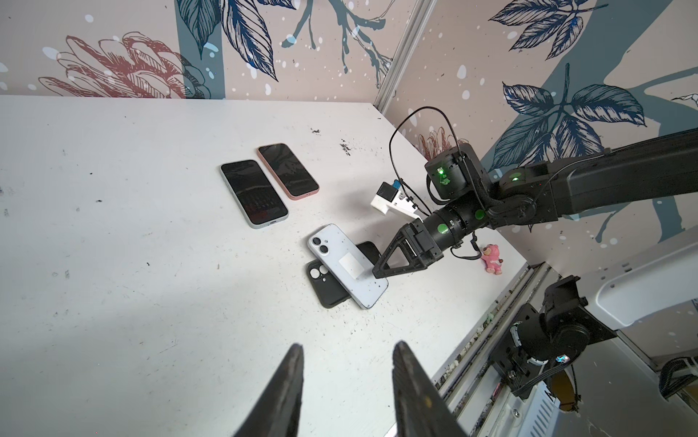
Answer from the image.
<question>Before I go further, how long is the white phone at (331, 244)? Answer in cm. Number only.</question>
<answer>14.7</answer>
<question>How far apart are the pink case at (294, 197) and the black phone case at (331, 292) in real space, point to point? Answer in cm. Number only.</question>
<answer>18.8</answer>
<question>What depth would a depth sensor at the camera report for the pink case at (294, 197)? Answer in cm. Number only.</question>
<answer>48.2</answer>
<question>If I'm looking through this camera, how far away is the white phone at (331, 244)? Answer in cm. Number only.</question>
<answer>43.5</answer>
